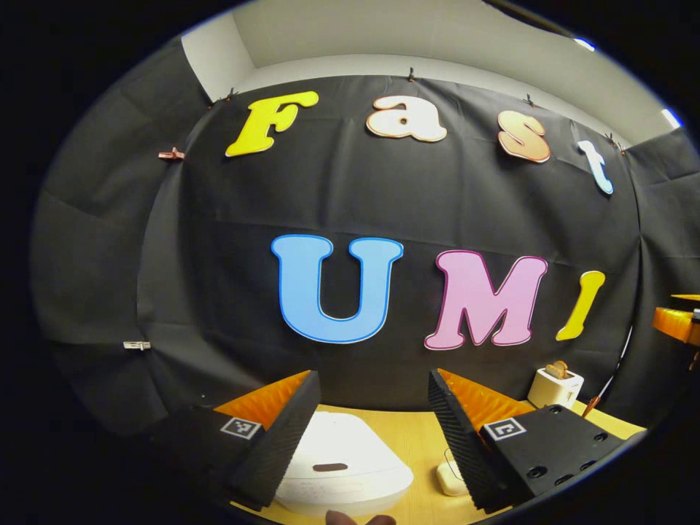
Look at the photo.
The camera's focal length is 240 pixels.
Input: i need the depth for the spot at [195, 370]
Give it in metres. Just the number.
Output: 0.602
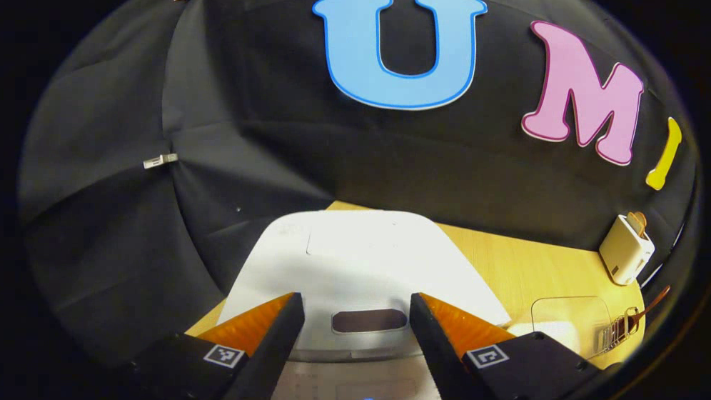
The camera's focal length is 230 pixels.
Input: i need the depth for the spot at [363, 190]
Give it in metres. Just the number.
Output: 0.629
